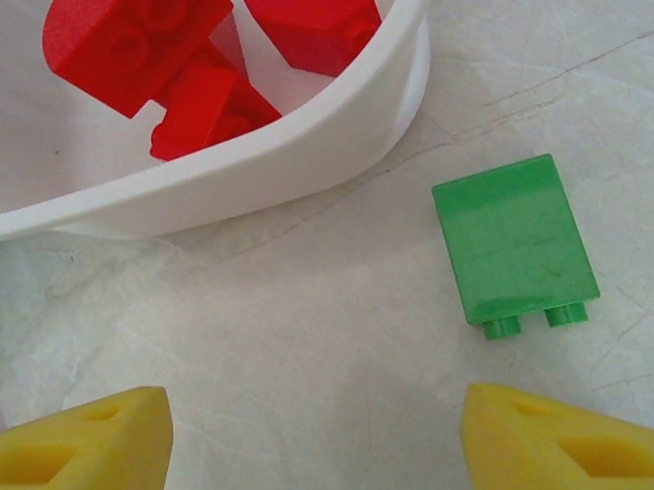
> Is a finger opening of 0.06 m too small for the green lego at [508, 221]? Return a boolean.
false
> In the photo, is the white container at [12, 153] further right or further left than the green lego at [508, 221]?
left
